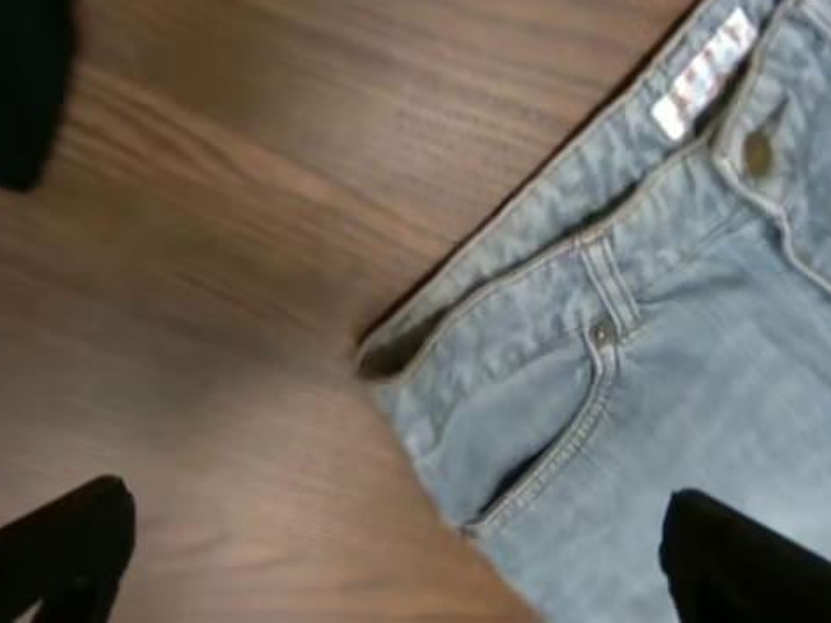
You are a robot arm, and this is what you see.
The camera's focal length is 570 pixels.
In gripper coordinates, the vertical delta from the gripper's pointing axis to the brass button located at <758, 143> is 3 centimeters up.
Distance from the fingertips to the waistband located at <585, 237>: 17 centimeters.
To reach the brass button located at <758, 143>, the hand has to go right.
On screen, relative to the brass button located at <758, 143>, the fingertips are lower.
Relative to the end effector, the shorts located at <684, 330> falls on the right.
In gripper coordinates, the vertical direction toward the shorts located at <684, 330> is down.
